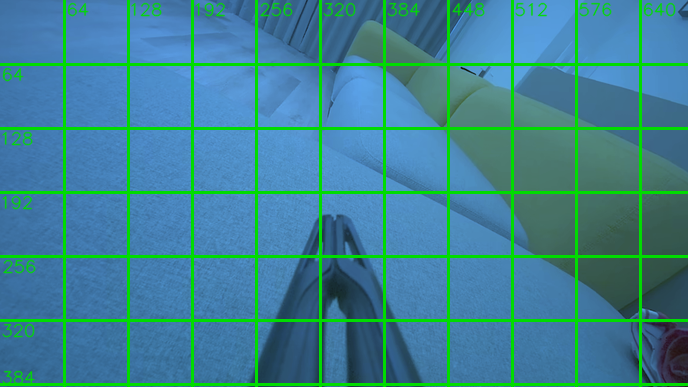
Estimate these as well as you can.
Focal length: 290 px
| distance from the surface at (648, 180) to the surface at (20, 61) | 1089 millimeters |
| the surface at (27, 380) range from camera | 94 millimeters |
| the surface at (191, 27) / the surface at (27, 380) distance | 2334 millimeters |
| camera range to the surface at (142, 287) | 140 millimeters |
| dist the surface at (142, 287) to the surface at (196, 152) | 139 millimeters |
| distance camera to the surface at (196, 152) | 246 millimeters |
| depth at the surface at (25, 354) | 99 millimeters |
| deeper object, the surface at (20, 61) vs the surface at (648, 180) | the surface at (648, 180) |
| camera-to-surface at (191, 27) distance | 1884 millimeters |
